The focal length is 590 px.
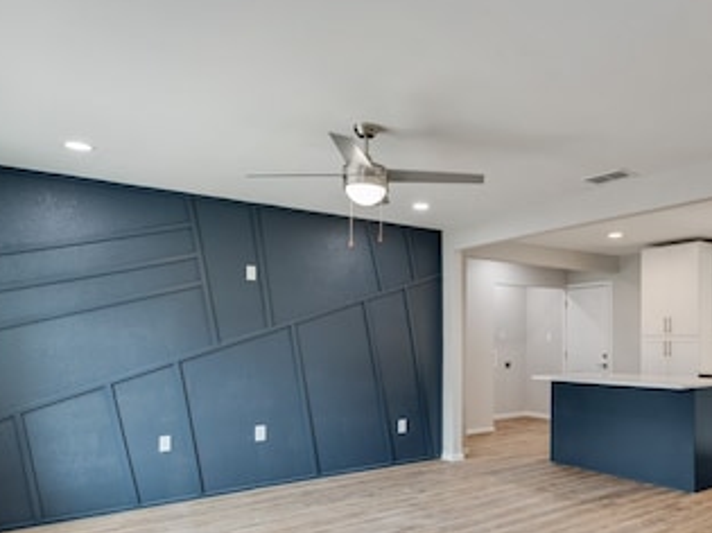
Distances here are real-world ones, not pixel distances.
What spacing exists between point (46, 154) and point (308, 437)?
286 cm

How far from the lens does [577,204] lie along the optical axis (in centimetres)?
455

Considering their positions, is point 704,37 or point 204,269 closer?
point 704,37

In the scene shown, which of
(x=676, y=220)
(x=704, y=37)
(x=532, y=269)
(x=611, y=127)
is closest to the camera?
(x=704, y=37)

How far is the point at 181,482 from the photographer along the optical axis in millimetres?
4835

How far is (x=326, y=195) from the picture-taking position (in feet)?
16.3

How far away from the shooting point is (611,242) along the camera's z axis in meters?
6.81

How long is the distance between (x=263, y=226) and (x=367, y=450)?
2284 millimetres

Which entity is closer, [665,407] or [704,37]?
[704,37]

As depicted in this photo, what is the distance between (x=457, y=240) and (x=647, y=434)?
268 centimetres

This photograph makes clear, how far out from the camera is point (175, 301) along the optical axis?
16.5ft

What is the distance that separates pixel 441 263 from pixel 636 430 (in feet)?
8.71

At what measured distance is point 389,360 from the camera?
589cm

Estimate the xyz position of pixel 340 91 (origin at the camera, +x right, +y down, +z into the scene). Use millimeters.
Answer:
(-34, -794, 2940)

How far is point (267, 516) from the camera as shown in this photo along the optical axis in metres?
4.26

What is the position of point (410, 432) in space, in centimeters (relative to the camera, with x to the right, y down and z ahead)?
(58, 171, 591)

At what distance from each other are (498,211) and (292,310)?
2037 millimetres

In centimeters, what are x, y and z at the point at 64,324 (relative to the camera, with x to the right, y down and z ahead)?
(-199, 45, 468)

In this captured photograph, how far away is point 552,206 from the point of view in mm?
4794

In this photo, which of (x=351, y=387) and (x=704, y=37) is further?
(x=351, y=387)

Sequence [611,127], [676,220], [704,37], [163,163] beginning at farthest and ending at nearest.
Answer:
1. [676,220]
2. [163,163]
3. [611,127]
4. [704,37]

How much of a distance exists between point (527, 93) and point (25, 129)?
277 cm

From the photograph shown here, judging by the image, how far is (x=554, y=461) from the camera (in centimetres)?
543
